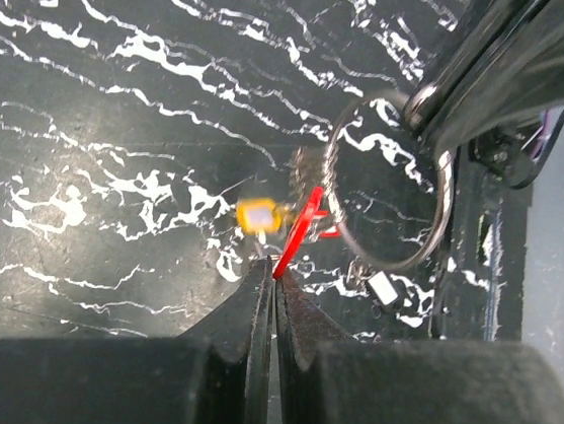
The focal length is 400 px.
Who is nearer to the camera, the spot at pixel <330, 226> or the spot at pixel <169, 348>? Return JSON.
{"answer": "spot at pixel <169, 348>"}
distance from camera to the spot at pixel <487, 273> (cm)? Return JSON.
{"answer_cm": 42.3}
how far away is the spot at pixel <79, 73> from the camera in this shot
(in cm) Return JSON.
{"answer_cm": 26.3}
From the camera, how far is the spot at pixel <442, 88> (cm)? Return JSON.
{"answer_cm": 13.4}
